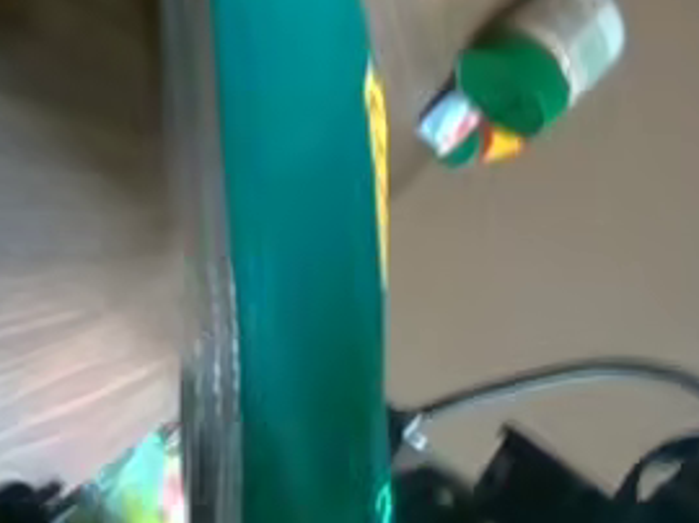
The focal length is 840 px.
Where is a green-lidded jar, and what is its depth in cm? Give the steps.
Location: (547, 53)
Edge pixels: (479, 110), (612, 2)
Size in the image = √((612 − 479)² + (110 − 2)²) = 171 px
Real size ≈ 9.8 cm
Distance from the camera = focal length × real size / size in the image = 840 × 9.8 / 171 = 48.1 cm
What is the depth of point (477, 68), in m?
0.487
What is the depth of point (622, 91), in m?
0.800
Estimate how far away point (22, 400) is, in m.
0.296
